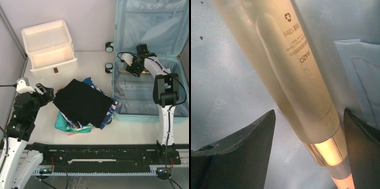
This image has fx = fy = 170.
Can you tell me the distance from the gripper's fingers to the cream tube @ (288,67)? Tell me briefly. Estimated at 5.5 cm.
